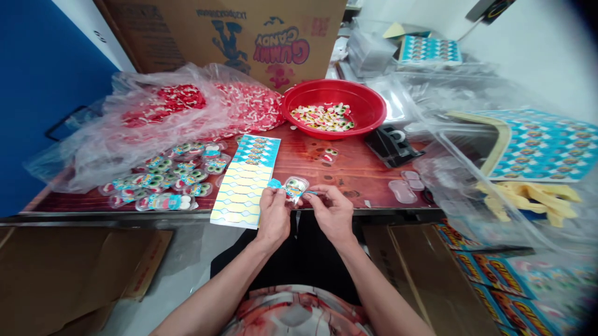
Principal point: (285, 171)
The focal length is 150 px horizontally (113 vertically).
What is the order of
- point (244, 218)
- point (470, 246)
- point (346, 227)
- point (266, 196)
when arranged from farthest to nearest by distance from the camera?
point (470, 246), point (244, 218), point (266, 196), point (346, 227)

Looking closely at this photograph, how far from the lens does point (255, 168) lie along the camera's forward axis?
38.6cm

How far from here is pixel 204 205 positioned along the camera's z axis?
35.2 centimetres

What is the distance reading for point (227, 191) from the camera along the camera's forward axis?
0.347 meters

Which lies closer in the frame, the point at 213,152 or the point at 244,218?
the point at 244,218

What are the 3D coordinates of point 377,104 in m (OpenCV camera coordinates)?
(0.277, -0.268, 0.440)

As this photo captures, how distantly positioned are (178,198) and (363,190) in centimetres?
45.7

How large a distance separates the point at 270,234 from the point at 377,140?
435 millimetres

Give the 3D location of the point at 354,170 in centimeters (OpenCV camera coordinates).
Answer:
(20.1, -0.5, 42.6)

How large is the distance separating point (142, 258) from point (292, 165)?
1.070m

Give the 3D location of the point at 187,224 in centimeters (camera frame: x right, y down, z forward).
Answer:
(-56.9, 40.3, 84.9)

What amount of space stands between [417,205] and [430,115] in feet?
1.327

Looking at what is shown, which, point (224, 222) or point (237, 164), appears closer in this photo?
point (224, 222)

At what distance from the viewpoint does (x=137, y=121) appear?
41.8 centimetres

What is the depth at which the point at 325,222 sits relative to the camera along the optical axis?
0.804ft

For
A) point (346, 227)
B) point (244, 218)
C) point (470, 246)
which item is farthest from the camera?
point (470, 246)

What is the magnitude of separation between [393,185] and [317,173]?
0.209 meters

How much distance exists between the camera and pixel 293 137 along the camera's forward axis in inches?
19.20

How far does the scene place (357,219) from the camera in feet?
2.869

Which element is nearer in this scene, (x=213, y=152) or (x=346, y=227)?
(x=346, y=227)

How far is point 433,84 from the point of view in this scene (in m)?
0.510

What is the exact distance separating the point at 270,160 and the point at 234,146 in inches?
5.55

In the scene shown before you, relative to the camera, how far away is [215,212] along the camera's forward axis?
0.331 m
